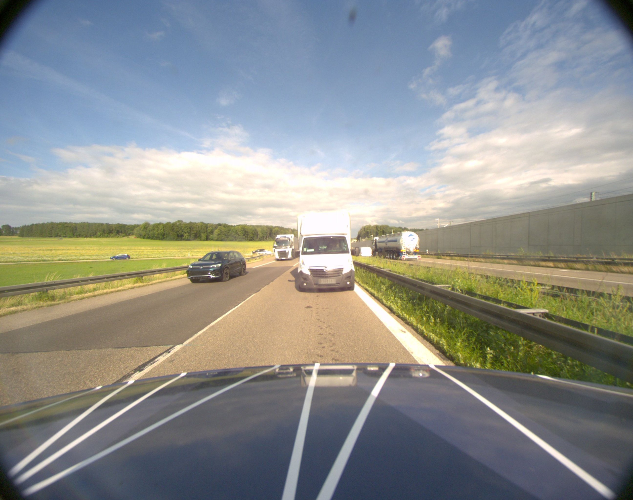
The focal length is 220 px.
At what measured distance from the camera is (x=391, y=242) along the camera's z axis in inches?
1270

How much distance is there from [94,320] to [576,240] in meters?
34.9

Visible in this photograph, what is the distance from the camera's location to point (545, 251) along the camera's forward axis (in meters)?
24.6

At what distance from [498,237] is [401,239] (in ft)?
48.0

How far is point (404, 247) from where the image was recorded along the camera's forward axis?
2816 centimetres

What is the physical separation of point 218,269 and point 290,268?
8592mm

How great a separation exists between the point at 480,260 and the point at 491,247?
918 cm

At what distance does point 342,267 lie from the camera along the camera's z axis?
309 inches

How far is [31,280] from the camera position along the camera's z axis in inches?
1019

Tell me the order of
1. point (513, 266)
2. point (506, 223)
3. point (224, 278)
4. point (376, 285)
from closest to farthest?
point (376, 285) < point (224, 278) < point (513, 266) < point (506, 223)

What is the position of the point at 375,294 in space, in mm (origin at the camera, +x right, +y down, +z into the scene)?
(1957, 1405, 7482)

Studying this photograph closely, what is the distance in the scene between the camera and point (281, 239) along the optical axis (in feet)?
106

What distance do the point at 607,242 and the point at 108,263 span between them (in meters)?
78.0

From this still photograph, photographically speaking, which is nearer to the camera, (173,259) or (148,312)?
(148,312)

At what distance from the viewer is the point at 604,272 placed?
570 inches

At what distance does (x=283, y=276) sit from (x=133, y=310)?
7.92 m

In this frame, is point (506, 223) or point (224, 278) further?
point (506, 223)

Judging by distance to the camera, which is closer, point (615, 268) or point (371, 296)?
point (371, 296)

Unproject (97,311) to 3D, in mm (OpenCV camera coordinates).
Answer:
(-6732, 1814, 6790)

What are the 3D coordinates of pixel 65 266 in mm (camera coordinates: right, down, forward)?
(-49233, 2783, 43417)

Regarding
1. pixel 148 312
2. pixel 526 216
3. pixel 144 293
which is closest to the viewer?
pixel 148 312

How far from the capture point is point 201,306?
694 cm

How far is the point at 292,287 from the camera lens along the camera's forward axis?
32.5ft
